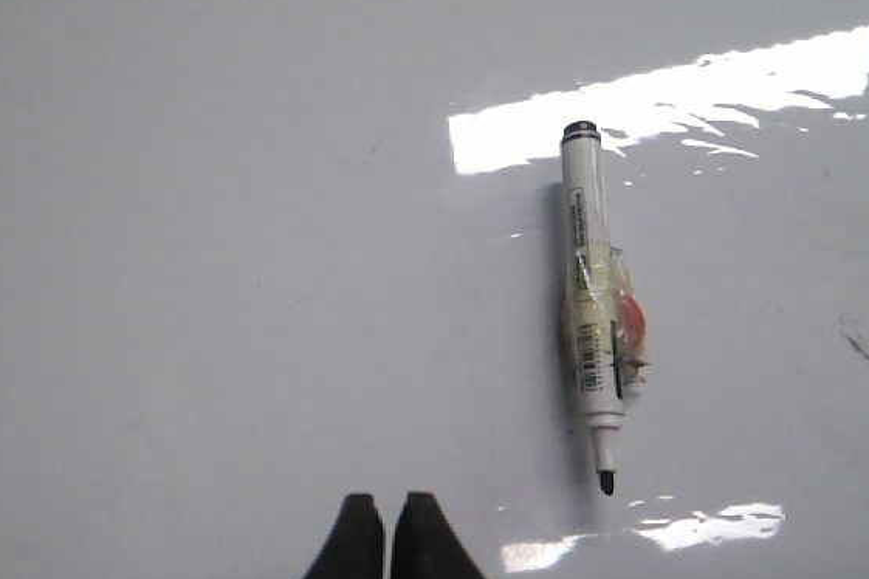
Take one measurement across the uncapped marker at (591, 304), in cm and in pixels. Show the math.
Actual span: about 13.5 cm
Opposite edges: (573, 123), (611, 494)
Span in the image = sqrt((611 - 573)^2 + (494 - 123)^2) = 373 px
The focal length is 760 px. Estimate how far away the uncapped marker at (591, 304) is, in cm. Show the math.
Distance from the camera = focal length * actual span / span in the image = 760 * 13.5 / 373 = 27.5 cm
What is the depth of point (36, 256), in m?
0.311
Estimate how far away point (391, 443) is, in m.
0.278
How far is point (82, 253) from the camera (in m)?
0.310
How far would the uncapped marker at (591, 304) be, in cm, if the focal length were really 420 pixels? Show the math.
Distance from the camera = focal length * actual span / span in the image = 420 * 13.5 / 373 = 15.2 cm
